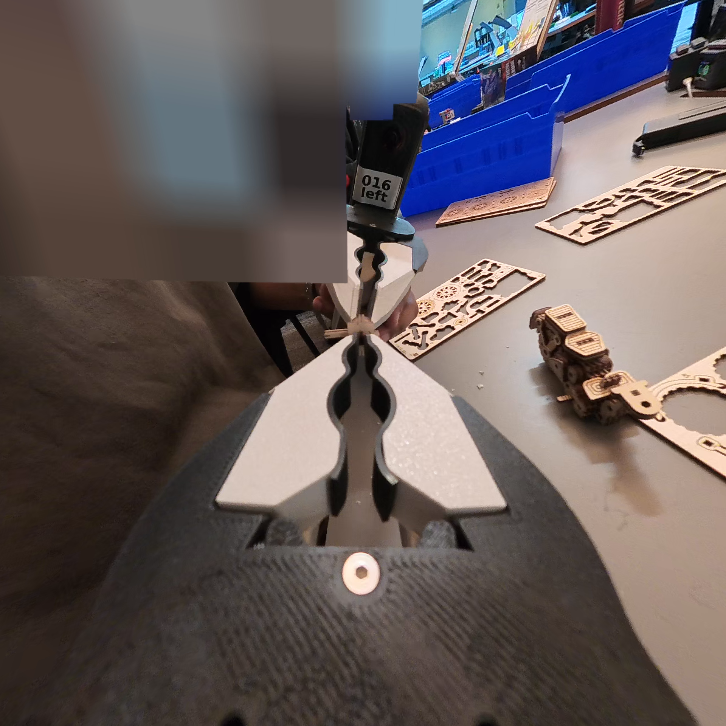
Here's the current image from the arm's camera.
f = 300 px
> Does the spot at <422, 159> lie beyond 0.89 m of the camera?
No.
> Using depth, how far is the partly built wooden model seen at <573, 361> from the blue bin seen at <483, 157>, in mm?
459
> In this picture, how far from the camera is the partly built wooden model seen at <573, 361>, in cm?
18.9
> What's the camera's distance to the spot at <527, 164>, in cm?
48.1
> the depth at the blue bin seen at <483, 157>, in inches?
19.6
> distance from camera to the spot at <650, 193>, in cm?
34.6
